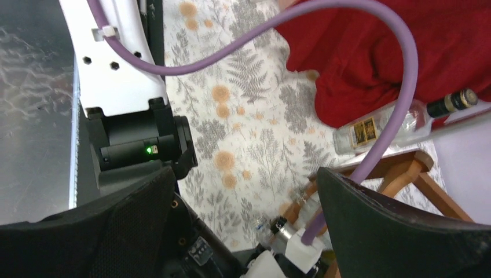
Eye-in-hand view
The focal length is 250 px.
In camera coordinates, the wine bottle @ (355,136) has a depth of 52 centimetres.
